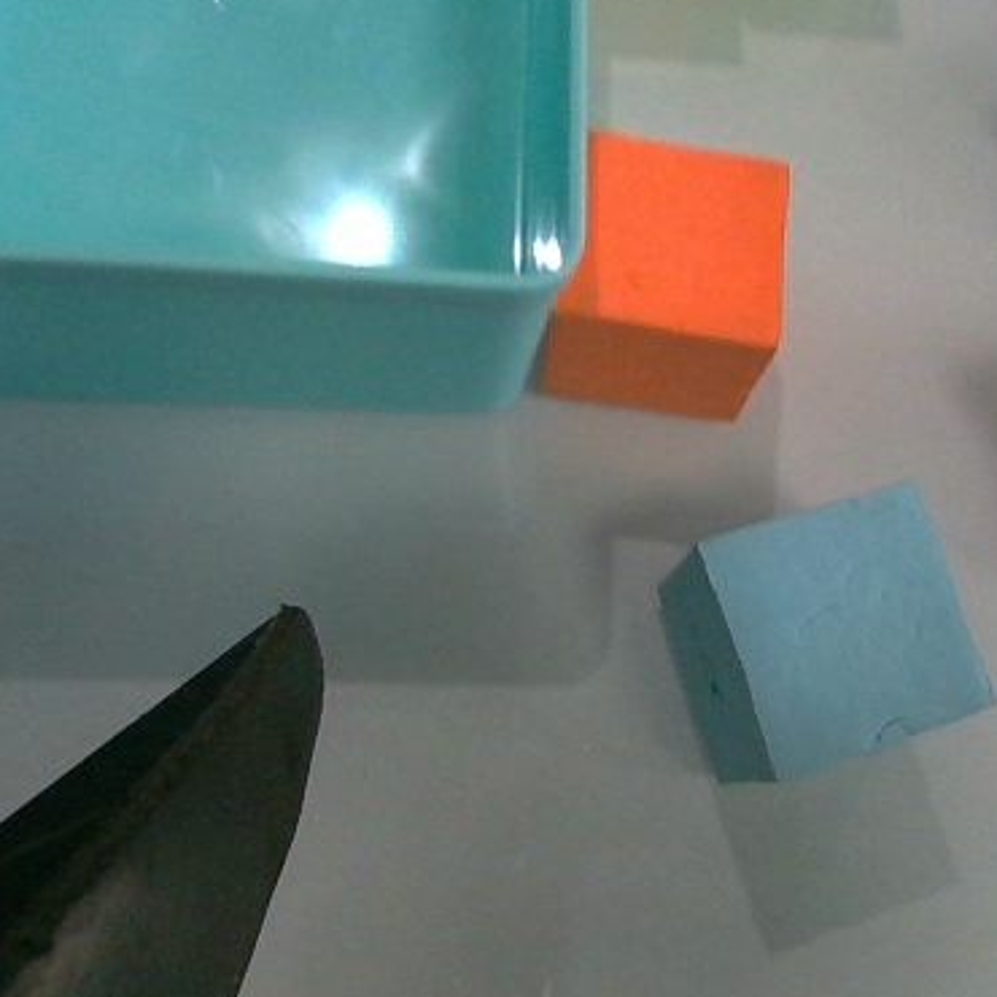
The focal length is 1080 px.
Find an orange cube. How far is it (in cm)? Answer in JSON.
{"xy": [669, 276], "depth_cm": 28.8}
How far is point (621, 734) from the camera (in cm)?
30.5
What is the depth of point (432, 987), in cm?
27.6
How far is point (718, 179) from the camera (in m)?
0.302
